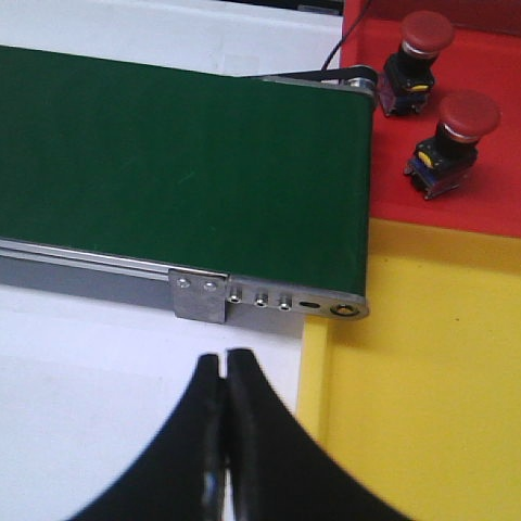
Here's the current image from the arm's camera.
Input: Which way, and how far, should the hand shift sideways to be centered on the yellow tray at pixel [453, 380]?
A. left 14 centimeters
B. right 14 centimeters
Output: B
Input: tool tip to the red tray at pixel [518, 152], distance please
A. 22 centimeters
B. 41 centimeters
C. 12 centimeters
Output: B
Input: what's the forward distance to the yellow tray at pixel [453, 380] from the fingertips along the gripper's axis
A. 9 centimeters
B. 19 centimeters
C. 13 centimeters
Output: B
